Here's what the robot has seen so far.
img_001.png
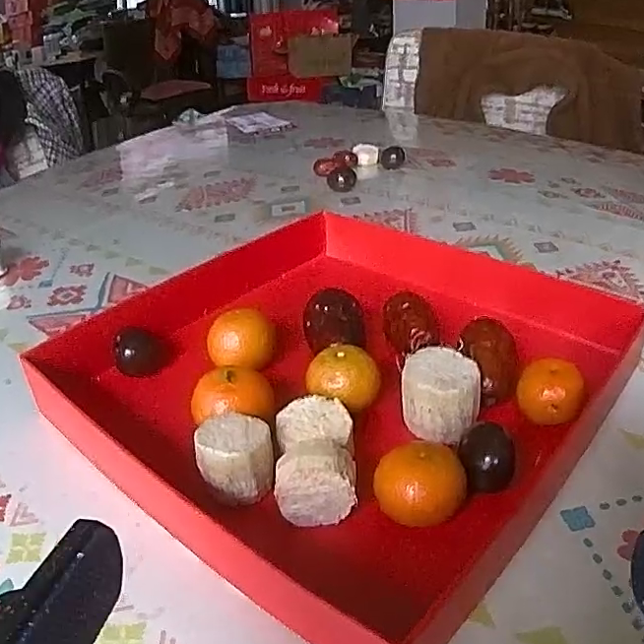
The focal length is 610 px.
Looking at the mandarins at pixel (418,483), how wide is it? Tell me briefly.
3.3 cm, roughly.

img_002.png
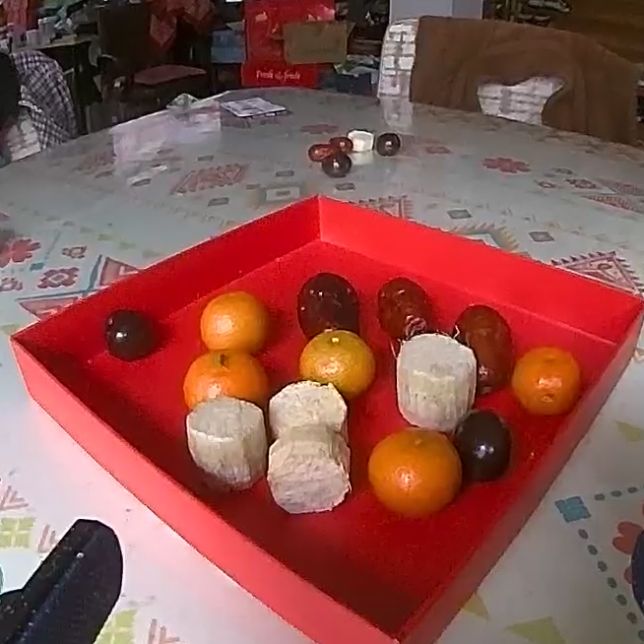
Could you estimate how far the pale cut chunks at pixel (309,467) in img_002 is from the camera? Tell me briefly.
The pale cut chunks at pixel (309,467) in img_002 sits about 21.0 cm away.

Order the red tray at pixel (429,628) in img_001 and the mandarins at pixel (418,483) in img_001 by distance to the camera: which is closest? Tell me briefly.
The red tray.

